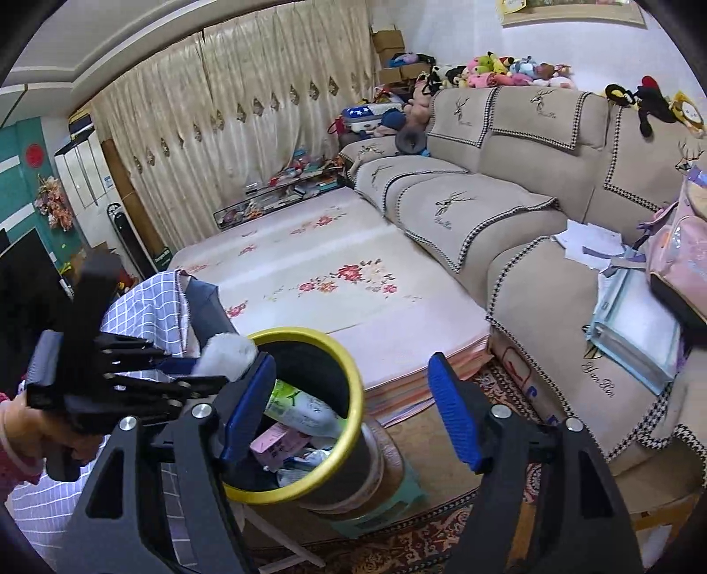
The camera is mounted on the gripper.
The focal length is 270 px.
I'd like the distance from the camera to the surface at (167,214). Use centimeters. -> 232.8
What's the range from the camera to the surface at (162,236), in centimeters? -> 242.1
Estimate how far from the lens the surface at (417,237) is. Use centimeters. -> 116.0
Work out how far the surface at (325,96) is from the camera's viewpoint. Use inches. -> 86.1
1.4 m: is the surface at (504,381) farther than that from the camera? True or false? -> False
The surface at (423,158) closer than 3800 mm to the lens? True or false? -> True
